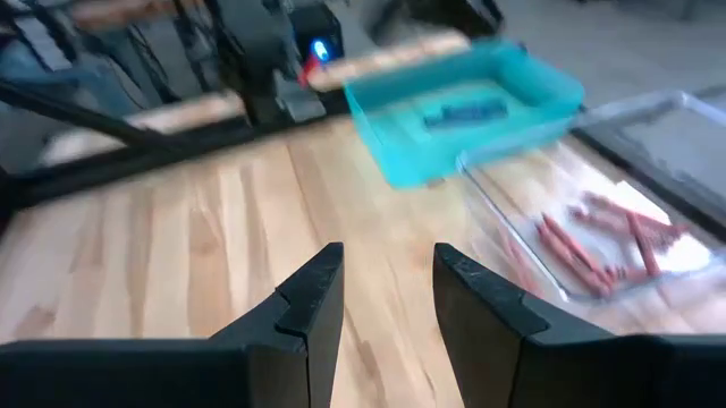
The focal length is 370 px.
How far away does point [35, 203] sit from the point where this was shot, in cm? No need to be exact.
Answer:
50
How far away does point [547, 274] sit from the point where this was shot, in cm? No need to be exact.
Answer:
32
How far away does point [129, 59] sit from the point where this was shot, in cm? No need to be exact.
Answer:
137
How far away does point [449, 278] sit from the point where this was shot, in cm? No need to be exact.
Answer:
9
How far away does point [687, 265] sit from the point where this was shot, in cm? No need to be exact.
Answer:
32
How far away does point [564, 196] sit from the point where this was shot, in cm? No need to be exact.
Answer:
40
